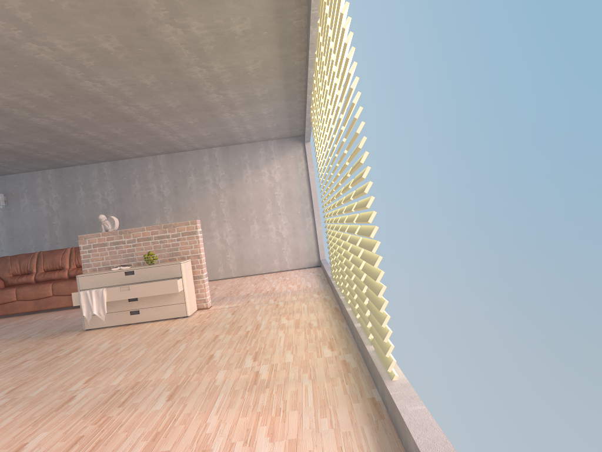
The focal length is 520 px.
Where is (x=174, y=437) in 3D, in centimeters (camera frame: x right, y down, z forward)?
(-55, 93, 229)

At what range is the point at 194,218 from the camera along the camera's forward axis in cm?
977

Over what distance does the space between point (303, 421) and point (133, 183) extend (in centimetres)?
829

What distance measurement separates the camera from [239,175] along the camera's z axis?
977 cm

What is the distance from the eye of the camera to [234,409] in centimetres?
255

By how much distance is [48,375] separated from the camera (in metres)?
3.79

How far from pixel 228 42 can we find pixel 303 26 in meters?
0.66

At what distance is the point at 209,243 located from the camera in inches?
385

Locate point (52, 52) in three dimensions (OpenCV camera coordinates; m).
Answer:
(-1.98, -1.39, 4.16)

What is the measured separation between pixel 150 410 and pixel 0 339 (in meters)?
4.11

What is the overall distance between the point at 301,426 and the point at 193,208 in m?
7.91

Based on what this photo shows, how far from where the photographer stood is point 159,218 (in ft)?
32.1

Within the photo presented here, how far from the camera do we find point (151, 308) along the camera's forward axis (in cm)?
567

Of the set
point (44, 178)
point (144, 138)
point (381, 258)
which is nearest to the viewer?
point (381, 258)

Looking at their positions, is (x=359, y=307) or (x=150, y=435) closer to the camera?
(x=150, y=435)

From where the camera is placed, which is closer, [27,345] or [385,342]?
[385,342]

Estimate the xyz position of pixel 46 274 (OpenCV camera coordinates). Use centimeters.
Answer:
(-422, 80, 864)

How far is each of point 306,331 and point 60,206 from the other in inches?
288

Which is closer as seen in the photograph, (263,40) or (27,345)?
(263,40)

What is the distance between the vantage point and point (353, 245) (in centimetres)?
335

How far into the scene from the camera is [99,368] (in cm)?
382

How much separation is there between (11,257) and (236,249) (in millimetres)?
3826

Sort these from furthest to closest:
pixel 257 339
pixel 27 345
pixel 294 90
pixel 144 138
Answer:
pixel 144 138 > pixel 294 90 > pixel 27 345 > pixel 257 339
